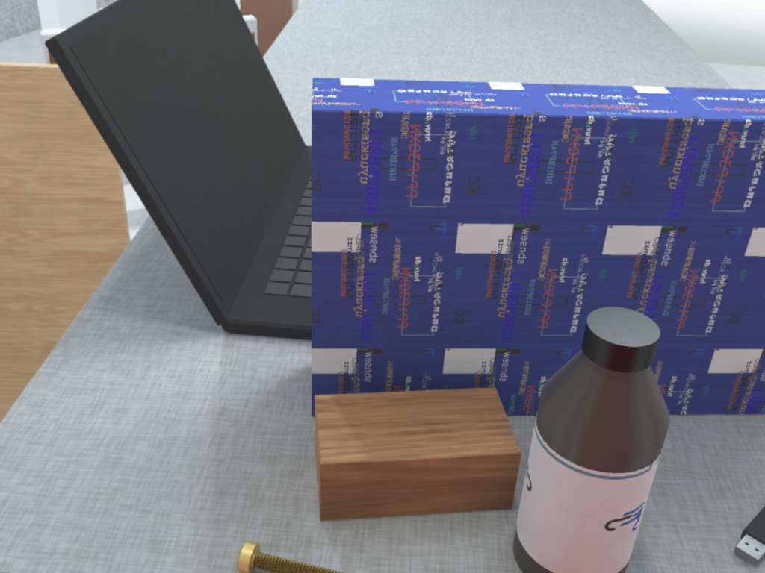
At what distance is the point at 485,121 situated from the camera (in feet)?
1.310

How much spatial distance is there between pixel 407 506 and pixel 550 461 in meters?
0.097

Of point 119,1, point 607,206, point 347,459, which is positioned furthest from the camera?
point 119,1

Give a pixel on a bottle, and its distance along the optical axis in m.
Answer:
[593,451], 0.338 m

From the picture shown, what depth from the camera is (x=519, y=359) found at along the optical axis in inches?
18.79

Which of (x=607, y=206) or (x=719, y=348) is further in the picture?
(x=719, y=348)

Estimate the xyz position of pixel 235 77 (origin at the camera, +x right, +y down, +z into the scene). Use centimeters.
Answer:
(-13.0, -18.5, 71.3)

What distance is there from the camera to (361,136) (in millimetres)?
399

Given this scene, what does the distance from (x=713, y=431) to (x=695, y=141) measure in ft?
0.621

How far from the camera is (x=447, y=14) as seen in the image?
4.800 ft

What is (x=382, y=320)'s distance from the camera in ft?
1.498

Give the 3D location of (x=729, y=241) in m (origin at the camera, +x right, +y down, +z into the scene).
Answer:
(0.191, -0.025, 0.444)

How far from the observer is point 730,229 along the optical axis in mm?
440

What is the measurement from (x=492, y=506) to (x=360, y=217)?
17.0cm

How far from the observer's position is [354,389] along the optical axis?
481mm

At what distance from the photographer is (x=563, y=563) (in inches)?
14.74

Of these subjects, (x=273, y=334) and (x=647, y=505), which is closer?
(x=647, y=505)

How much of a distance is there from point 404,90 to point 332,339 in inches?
5.67
